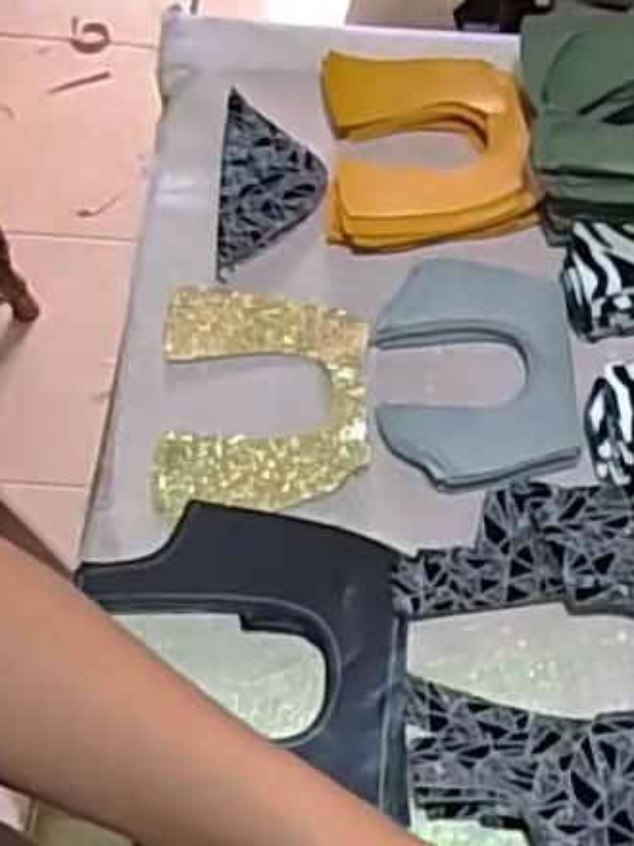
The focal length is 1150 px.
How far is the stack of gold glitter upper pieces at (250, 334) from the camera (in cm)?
68.2
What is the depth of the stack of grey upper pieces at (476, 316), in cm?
67.9
